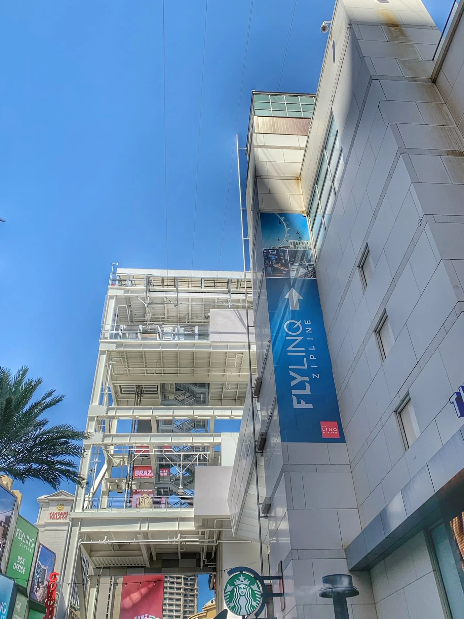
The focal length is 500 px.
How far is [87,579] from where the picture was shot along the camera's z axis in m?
29.9

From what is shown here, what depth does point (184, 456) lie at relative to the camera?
125 ft

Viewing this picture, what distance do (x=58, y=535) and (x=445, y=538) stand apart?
33.0 metres

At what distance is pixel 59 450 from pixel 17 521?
9.35m

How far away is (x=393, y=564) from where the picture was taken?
11.1 m

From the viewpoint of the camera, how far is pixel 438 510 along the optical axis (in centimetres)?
903

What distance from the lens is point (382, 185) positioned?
12306 millimetres

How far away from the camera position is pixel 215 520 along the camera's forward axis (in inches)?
1049

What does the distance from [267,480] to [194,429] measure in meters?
24.5

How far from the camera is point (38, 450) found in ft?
59.9

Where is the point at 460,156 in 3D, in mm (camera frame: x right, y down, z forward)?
(5300, -3545, 11539)

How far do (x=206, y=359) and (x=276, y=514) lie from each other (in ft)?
73.3

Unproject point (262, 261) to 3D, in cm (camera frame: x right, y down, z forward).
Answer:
(116, -182, 1886)

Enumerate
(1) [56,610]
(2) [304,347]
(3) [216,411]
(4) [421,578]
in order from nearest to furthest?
(4) [421,578] → (2) [304,347] → (1) [56,610] → (3) [216,411]

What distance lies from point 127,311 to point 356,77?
29.6 metres

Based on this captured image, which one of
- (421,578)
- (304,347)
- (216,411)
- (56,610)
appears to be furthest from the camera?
(216,411)

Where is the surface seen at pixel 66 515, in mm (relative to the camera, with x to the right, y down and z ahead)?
(-12225, 15230, 36768)

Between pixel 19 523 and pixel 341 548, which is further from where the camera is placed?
pixel 19 523

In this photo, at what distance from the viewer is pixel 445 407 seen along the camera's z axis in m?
9.12

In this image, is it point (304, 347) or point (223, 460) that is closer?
point (304, 347)

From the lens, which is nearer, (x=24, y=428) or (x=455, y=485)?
(x=455, y=485)

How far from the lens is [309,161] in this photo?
19.7 metres

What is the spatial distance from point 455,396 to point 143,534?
2332 cm
